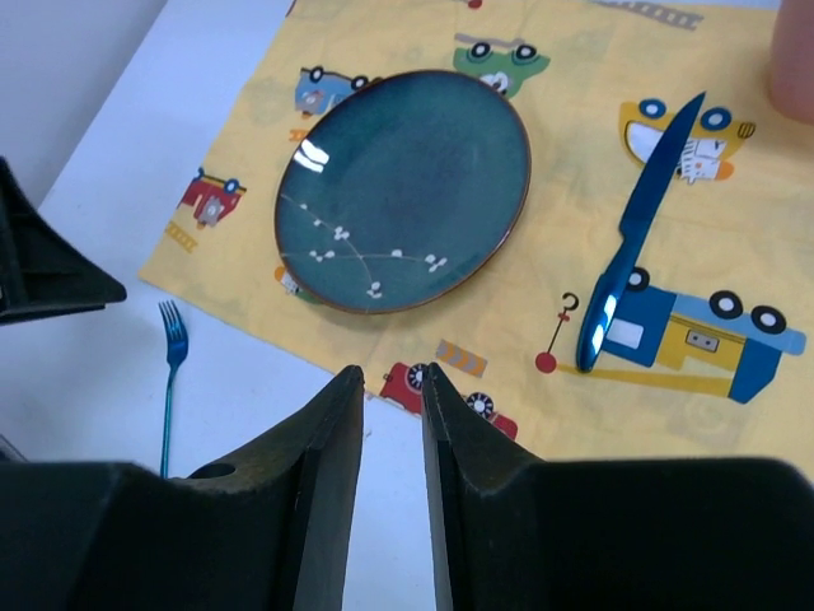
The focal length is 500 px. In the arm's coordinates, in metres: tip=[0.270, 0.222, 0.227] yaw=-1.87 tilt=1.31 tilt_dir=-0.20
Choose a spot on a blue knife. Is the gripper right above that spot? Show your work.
Blue knife: at (659, 168)
Going straight down, the gripper lands at: (516, 455)
Offset right in the image ≈ 0.117 m
Offset up in the image ≈ 0.180 m
Image right, in the arm's axes = (cos(yaw), sin(yaw)) = (cos(-1.87), sin(-1.87)) = (-0.295, -0.956)
Image up, in the arm's axes = (-sin(yaw), cos(yaw)) = (0.956, -0.295)
Move = offset right × image right + offset up × image up = 0.117 × (-0.295, -0.956) + 0.180 × (0.956, -0.295) = (0.138, -0.165) m
Target = tip + move = (0.270, 0.222) + (0.138, -0.165) = (0.408, 0.057) m
Distance to move = √(0.138² + (-0.165)²) = 0.215 m
Lined up (within 0.02 m)? 0.215 ≥ 0.02, so no
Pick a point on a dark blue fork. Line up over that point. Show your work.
Dark blue fork: at (173, 325)
Going straight down, the gripper lands at: (516, 455)
Offset right in the image ≈ -0.300 m
Offset up in the image ≈ 0.132 m
Image right, in the arm's axes = (cos(yaw), sin(yaw)) = (cos(-1.87), sin(-1.87)) = (-0.295, -0.956)
Image up, in the arm's axes = (-sin(yaw), cos(yaw)) = (0.956, -0.295)
Move = offset right × image right + offset up × image up = -0.300 × (-0.295, -0.956) + 0.132 × (0.956, -0.295) = (0.215, 0.248) m
Target = tip + move = (0.270, 0.222) + (0.215, 0.248) = (0.485, 0.470) m
Distance to move = √(0.215² + 0.248²) = 0.328 m
Lined up before moving (within 0.02 m)? 0.328 ≥ 0.02, so no
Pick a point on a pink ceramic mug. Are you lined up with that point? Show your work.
Pink ceramic mug: at (793, 43)
Going straight down, the gripper lands at: (516, 455)
Offset right in the image ≈ 0.188 m
Offset up in the image ≈ 0.202 m
Image right, in the arm's axes = (cos(yaw), sin(yaw)) = (cos(-1.87), sin(-1.87)) = (-0.295, -0.956)
Image up, in the arm's axes = (-sin(yaw), cos(yaw)) = (0.956, -0.295)
Move = offset right × image right + offset up × image up = 0.188 × (-0.295, -0.956) + 0.202 × (0.956, -0.295) = (0.138, -0.239) m
Target = tip + move = (0.270, 0.222) + (0.138, -0.239) = (0.408, -0.017) m
Distance to move = √(0.138² + (-0.239)²) = 0.276 m
Lined up (within 0.02 m)? 0.276 ≥ 0.02, so no
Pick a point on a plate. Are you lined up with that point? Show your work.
Plate: at (405, 185)
Going straight down, the gripper lands at: (516, 455)
Offset right in the image ≈ -0.066 m
Offset up in the image ≈ 0.214 m
Image right, in the arm's axes = (cos(yaw), sin(yaw)) = (cos(-1.87), sin(-1.87)) = (-0.295, -0.956)
Image up, in the arm's axes = (-sin(yaw), cos(yaw)) = (0.956, -0.295)
Move = offset right × image right + offset up × image up = -0.066 × (-0.295, -0.956) + 0.214 × (0.956, -0.295) = (0.224, 0.000) m
Target = tip + move = (0.270, 0.222) + (0.224, 0.000) = (0.494, 0.222) m
Distance to move = √(0.224² + 0.000²) = 0.224 m
Lined up (within 0.02 m)? 0.224 ≥ 0.02, so no
